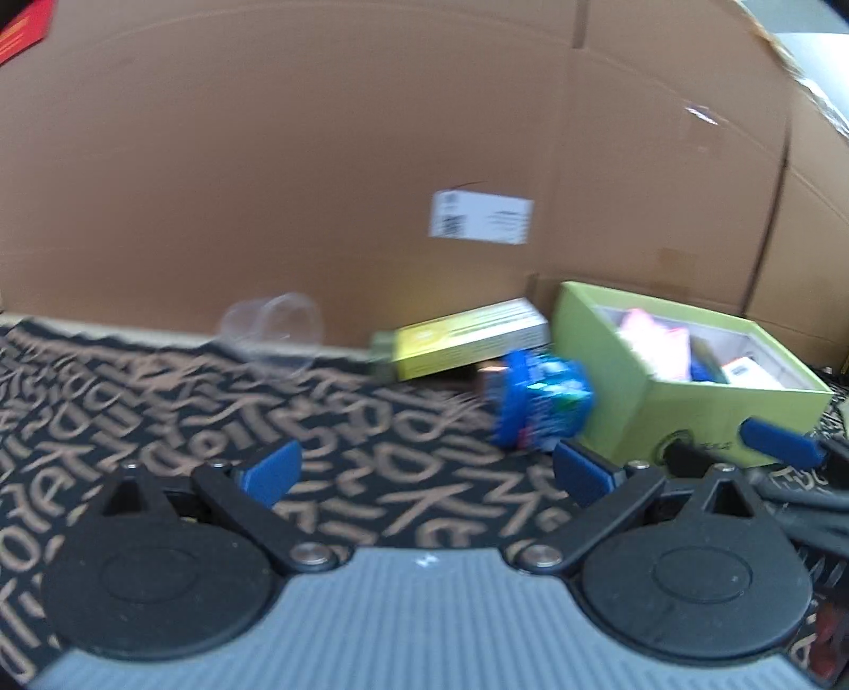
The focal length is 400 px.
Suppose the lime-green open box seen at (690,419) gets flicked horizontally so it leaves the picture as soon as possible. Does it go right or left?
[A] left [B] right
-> [B]
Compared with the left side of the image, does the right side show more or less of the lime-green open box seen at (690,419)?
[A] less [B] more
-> [B]
